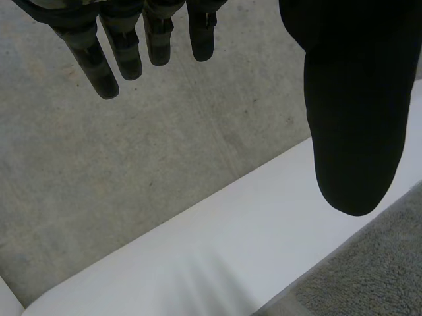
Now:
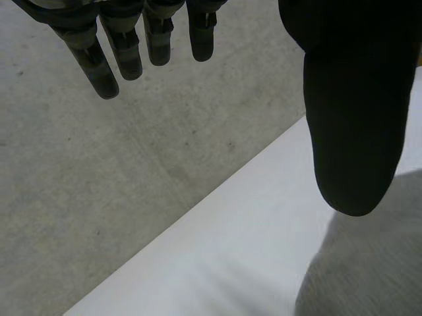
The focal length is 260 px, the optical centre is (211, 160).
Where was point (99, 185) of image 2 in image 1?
[158, 138]
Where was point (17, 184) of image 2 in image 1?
[85, 124]
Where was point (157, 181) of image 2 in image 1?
[212, 144]
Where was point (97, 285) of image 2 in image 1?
[144, 233]
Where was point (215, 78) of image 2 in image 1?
[285, 47]
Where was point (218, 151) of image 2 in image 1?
[276, 124]
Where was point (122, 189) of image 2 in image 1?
[178, 147]
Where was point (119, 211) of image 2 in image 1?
[172, 167]
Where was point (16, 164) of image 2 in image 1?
[87, 106]
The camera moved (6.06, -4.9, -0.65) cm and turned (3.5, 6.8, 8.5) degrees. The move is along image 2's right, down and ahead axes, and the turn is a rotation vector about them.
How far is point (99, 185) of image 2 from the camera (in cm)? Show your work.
Match in image 1: (158, 138)
Lens distortion: small
Without the rotation = (158, 138) rotated by (-3.5, -6.8, -8.5) degrees = (124, 164)
Shift in x = 124 − 99 = 25 px
Pixels from centre = 124 − 211 = -87 px
Depth = (focal length × move right − pixels from centre × move ahead) / shift = (260 × 6.06 − (-87) × (-0.65)) / 25 = (1575.6 − 56.55) / 25 = 1519.05 / 25 = 60.8 cm
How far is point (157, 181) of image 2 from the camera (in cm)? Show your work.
Match in image 1: (212, 144)
Lens distortion: small
Without the rotation = (212, 144) rotated by (-3.5, -6.8, -8.5) degrees = (180, 162)
Shift in x = 180 − 157 = 23 px
Pixels from centre = 180 − 211 = -31 px
Depth = (focal length × move right − pixels from centre × move ahead) / shift = (260 × 6.06 − (-31) × (-0.65)) / 23 = (1575.6 − 20.15) / 23 = 1555.45 / 23 = 67.6 cm
